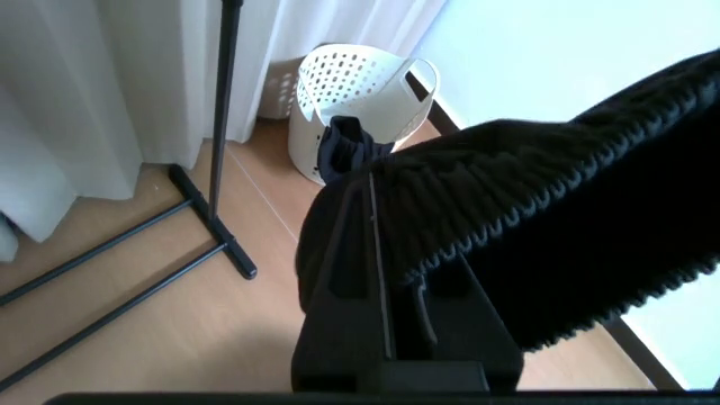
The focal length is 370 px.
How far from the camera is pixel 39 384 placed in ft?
2.547

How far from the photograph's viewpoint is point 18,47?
519 mm

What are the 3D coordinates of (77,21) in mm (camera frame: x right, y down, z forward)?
(-420, -273, 547)

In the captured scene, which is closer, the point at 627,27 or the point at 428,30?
the point at 627,27

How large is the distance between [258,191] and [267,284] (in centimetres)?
29.9

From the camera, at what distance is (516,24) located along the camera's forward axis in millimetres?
1202

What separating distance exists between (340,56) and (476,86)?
564 millimetres

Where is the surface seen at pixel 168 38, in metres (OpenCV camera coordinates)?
(-0.346, -0.303, 0.669)

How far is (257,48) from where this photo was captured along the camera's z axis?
2.769 ft

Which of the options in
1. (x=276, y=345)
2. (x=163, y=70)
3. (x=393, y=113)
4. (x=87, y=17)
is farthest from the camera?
(x=393, y=113)

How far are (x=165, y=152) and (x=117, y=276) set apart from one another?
342 millimetres

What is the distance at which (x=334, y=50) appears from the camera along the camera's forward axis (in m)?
1.111

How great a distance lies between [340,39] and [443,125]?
26.51 inches

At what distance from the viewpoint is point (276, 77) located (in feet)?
3.498

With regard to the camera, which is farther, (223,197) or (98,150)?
(223,197)

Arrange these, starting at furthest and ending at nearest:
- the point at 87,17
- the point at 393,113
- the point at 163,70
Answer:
the point at 393,113 → the point at 163,70 → the point at 87,17

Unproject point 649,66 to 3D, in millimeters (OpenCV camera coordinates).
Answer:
(819, -384, 1019)

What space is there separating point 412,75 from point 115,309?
114.3 cm

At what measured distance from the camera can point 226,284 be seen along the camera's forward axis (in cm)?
100.2

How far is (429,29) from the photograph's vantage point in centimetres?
142.7

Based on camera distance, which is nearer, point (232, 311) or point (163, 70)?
point (163, 70)

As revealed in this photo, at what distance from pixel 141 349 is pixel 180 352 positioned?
0.087m

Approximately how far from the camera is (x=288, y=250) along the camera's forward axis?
3.634 feet
